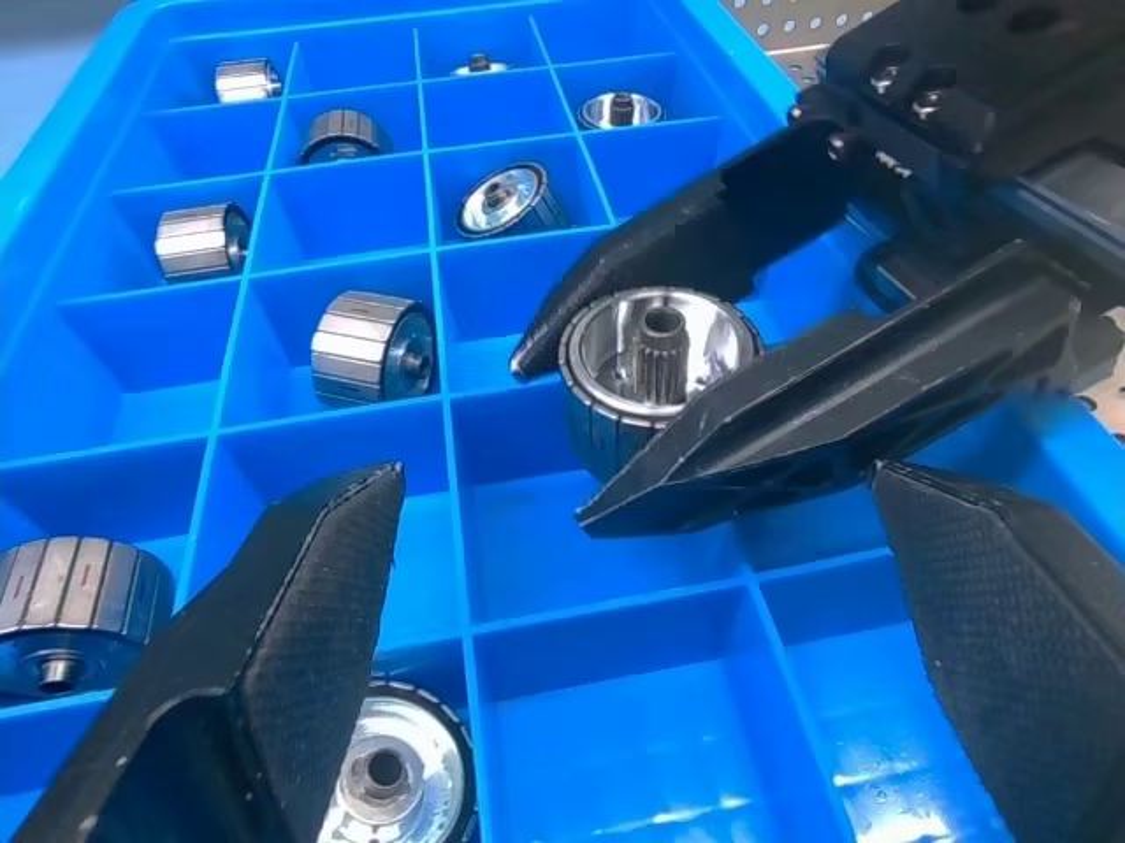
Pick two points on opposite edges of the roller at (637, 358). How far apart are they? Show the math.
Real size ≈ 3.8 cm
Opposite edges: (568, 416), (711, 297)
Size in the image = √((711 − 568)² + (416 − 297)²) = 186 px
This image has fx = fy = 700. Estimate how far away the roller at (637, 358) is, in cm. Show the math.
Depth = focal length × real size / size in the image = 700 × 3.8 / 186 = 14.3 cm
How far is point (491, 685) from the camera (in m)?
0.138
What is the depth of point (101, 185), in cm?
20.8
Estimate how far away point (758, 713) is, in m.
0.134
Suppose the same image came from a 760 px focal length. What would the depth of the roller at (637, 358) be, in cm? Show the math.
Depth = focal length × real size / size in the image = 760 × 3.8 / 186 = 15.5 cm
